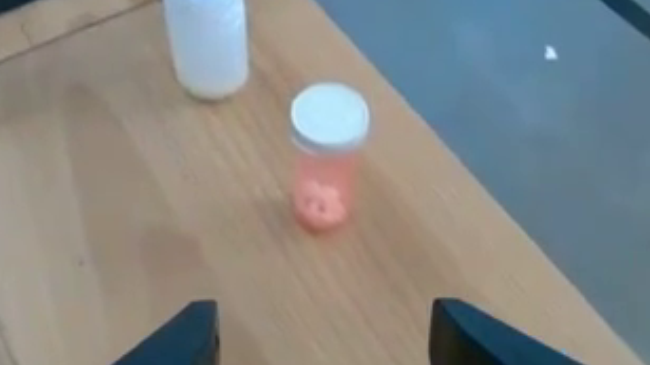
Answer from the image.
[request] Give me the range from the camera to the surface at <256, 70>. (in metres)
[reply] about 0.328 m
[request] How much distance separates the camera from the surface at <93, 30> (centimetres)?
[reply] about 33.5 cm
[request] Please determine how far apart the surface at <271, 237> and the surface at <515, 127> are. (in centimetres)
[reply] about 140.5 cm
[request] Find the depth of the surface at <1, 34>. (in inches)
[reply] about 19.8 in
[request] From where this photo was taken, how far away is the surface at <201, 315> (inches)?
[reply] about 3.9 in
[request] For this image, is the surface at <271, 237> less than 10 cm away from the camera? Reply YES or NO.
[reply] NO
